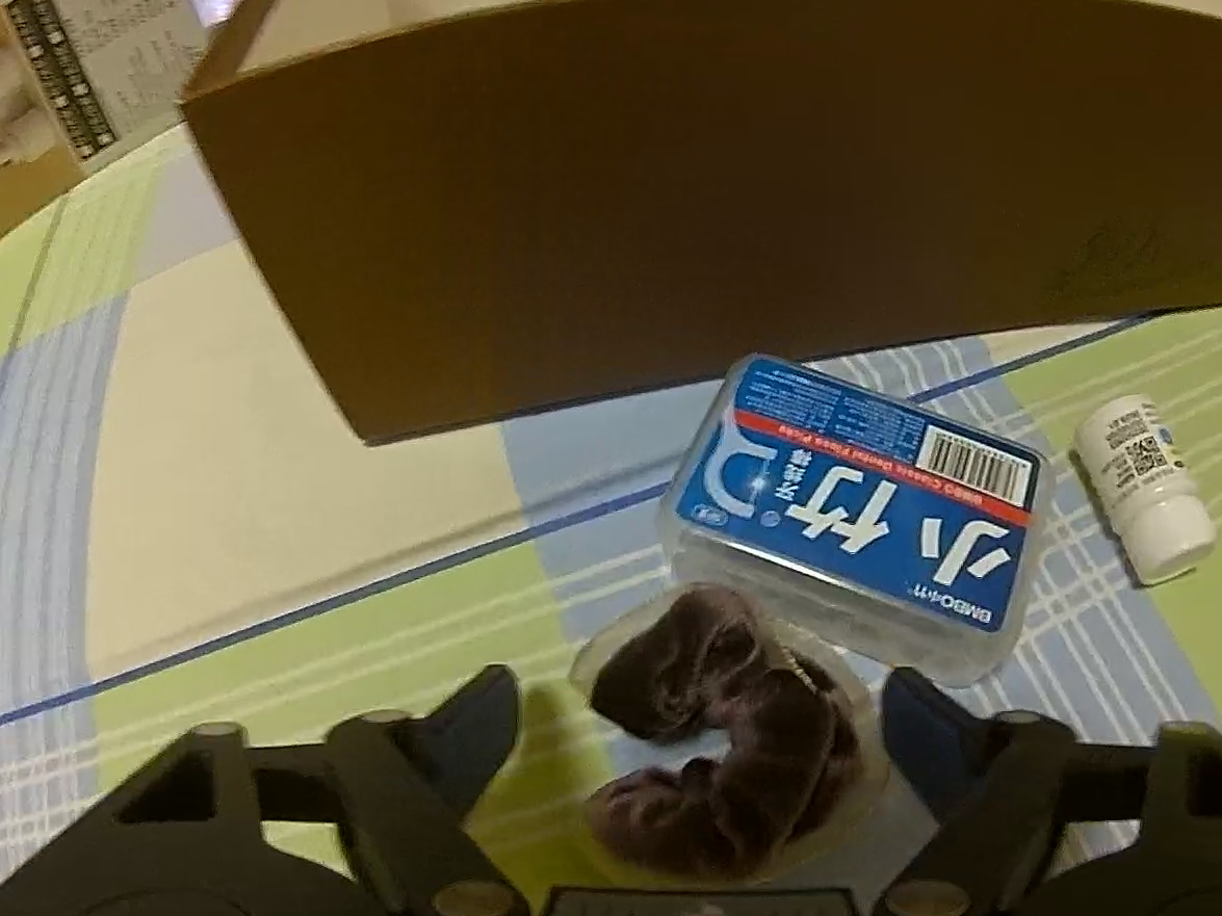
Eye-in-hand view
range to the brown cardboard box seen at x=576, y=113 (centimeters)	13
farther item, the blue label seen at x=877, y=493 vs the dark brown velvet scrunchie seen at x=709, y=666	blue label
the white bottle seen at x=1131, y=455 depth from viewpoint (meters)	0.18
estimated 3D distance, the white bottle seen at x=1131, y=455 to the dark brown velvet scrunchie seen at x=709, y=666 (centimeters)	13
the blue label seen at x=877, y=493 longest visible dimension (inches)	3
